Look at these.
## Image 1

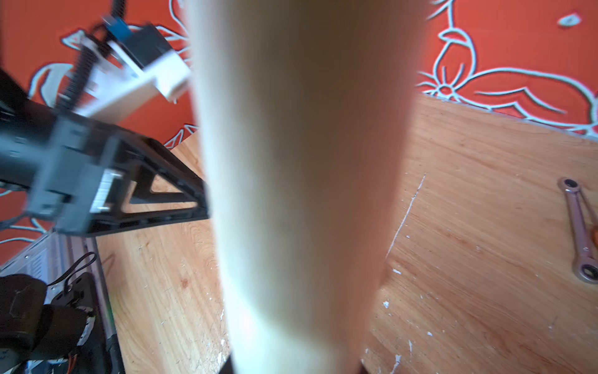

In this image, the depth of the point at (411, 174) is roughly 37.0 cm.
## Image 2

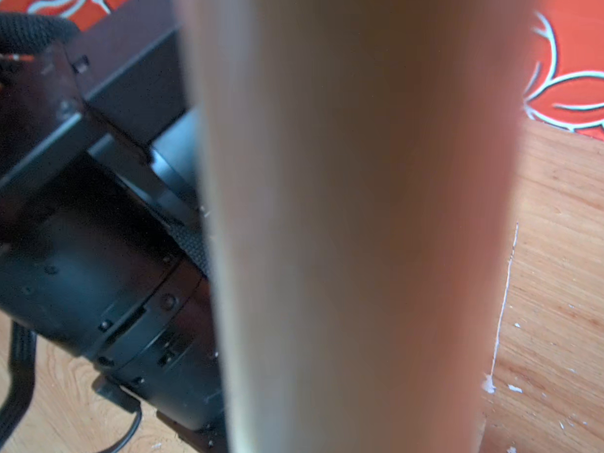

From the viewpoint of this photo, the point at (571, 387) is 23.2 cm away.
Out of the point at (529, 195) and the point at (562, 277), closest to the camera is the point at (562, 277).
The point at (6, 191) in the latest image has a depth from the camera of 10.6 cm.
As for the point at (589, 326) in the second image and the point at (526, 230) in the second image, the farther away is the point at (526, 230) in the second image.
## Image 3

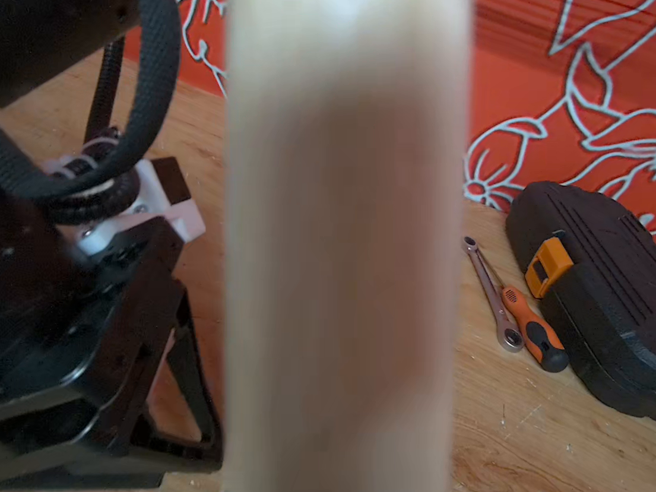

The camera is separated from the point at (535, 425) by 32.6 cm.
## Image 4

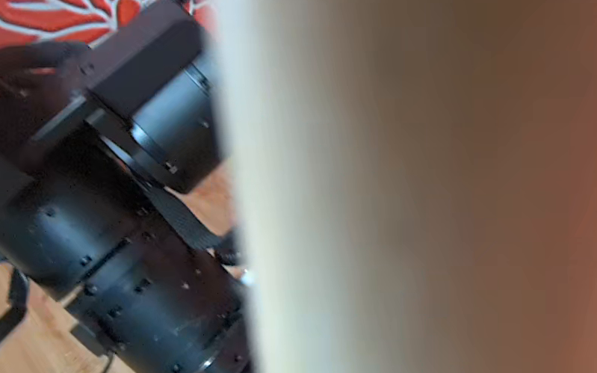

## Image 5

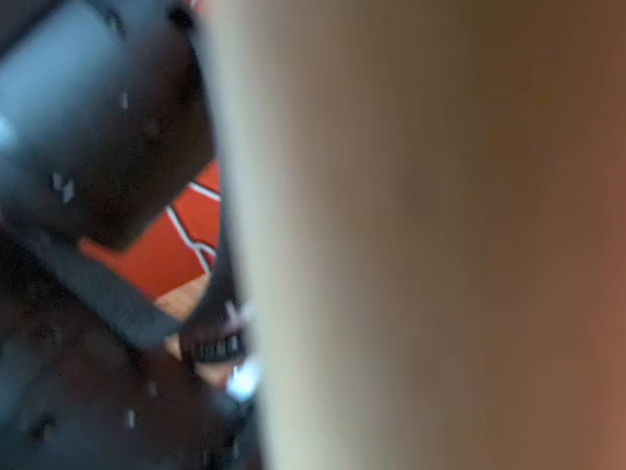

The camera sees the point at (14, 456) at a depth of 14.2 cm.
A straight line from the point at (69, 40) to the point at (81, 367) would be 7.6 cm long.
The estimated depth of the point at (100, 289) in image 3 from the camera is 13.2 cm.
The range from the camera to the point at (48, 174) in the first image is 13.6 cm.
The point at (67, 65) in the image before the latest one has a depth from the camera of 25.9 cm.
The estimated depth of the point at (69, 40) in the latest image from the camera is 14.5 cm.
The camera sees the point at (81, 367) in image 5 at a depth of 14.9 cm.
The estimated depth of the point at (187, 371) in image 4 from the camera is 25.2 cm.
